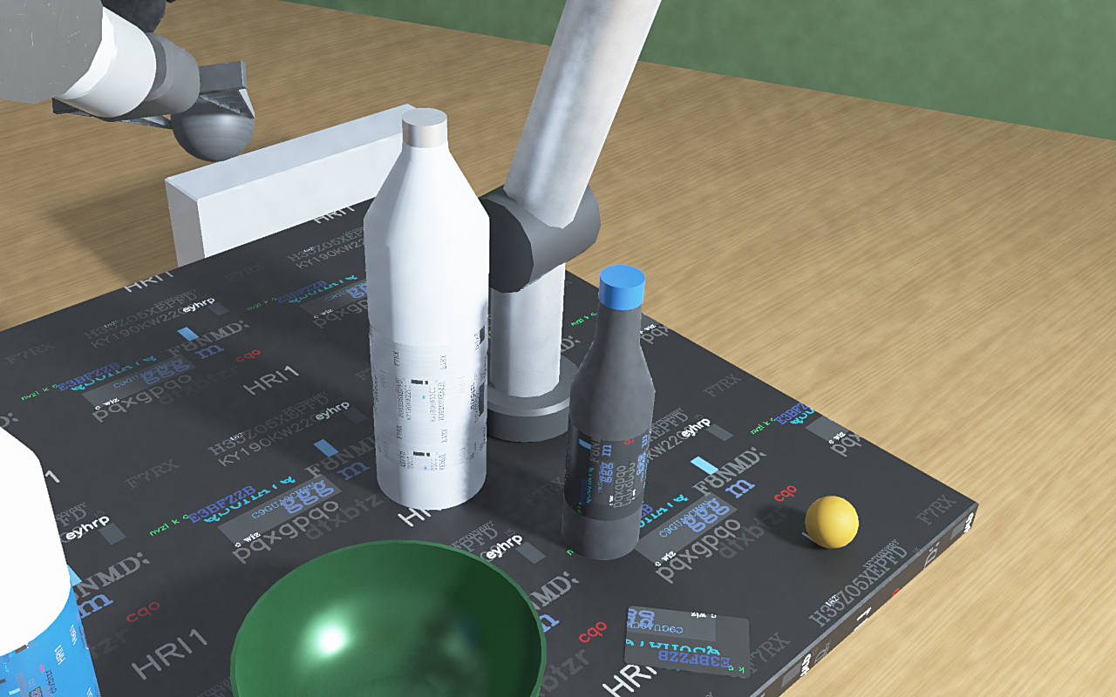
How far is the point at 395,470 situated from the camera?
3.029 ft

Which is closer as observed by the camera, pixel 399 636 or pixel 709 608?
pixel 399 636

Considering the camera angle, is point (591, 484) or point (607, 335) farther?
point (591, 484)

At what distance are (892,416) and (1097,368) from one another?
1.715 feet

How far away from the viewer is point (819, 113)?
360.6 cm

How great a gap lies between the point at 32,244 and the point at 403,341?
7.307ft

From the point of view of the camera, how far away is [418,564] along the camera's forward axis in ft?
2.651

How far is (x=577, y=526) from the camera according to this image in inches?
35.02

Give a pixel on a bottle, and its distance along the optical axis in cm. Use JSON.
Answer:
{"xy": [609, 426], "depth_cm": 82.7}

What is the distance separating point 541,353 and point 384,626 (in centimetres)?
27.4

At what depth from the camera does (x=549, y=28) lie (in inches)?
155.39

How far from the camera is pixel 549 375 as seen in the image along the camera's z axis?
1004mm

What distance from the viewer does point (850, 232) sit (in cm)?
299.3

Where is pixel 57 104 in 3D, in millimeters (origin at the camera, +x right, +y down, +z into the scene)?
(-317, -154, 758)

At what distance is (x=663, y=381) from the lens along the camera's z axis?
1.093 meters

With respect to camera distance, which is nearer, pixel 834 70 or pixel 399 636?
pixel 399 636

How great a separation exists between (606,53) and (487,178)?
237.6 centimetres

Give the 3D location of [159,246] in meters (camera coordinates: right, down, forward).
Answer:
(-0.927, -0.237, 2.784)
